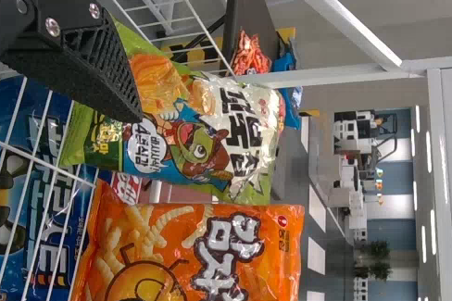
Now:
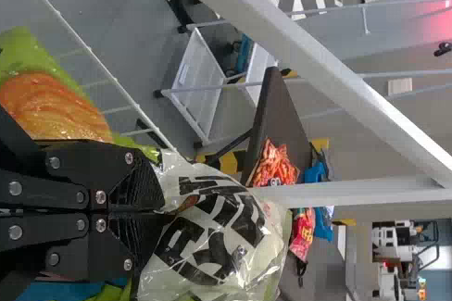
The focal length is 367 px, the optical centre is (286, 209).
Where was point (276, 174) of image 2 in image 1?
[251, 65]
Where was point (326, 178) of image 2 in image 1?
[293, 68]
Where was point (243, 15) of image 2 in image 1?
out of view
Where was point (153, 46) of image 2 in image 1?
out of view
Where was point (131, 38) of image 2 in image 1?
out of view
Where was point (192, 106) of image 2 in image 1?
out of view
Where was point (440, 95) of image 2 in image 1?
out of view
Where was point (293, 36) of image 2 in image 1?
out of view
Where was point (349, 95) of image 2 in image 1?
[333, 13]
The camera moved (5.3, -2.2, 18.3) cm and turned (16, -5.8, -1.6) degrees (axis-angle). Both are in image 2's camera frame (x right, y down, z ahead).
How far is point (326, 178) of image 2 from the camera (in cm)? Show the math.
Match in image 1: (293, 68)
Lens distortion: small
Corrected for the turn = (293, 68) rotated by (-16, 5.8, 1.6) degrees = (331, 177)
Shift in x = 331 - 326 = 5 px, too small to triangulate
Estimated depth ~ 170.1 cm
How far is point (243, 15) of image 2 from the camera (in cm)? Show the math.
Match in image 1: out of view, so can't triangulate
Estimated depth ~ 17.5 cm
